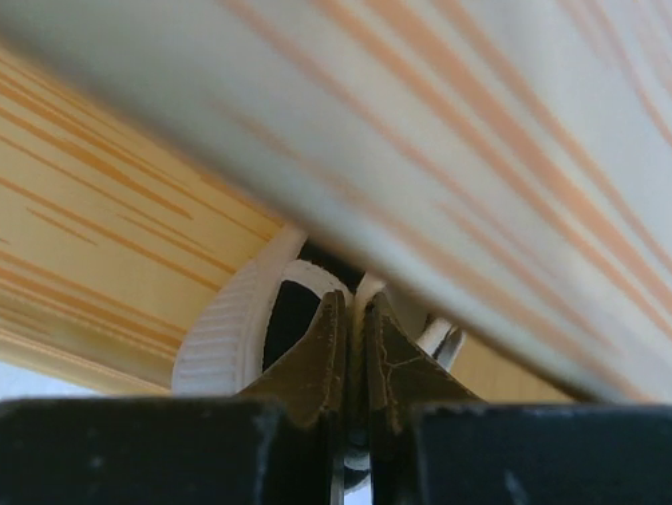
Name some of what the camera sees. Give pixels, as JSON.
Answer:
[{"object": "white ribbed sole", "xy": [225, 326]}]

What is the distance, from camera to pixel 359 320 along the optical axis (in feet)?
0.385

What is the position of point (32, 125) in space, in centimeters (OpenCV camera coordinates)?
(-15.5, -6.5, 27.3)

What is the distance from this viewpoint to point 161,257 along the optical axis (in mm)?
310

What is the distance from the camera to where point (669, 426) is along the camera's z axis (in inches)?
1.29

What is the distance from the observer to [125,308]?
30.0 centimetres

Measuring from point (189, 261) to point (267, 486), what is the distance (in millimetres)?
300

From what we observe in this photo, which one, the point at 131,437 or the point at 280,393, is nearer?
the point at 131,437

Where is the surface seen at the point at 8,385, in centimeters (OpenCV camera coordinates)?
(-17.1, 6.9, 28.3)

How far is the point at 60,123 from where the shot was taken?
282 mm

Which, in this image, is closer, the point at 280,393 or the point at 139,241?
the point at 280,393

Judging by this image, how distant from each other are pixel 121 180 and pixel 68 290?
0.066 metres

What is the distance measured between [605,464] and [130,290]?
301mm

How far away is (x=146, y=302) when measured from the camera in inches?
12.05

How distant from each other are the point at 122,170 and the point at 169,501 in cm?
29.6

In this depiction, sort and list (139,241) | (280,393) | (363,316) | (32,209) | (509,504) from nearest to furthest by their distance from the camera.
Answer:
(509,504)
(280,393)
(363,316)
(32,209)
(139,241)

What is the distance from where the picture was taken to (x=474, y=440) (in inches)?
1.29

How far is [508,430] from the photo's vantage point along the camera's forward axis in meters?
0.033
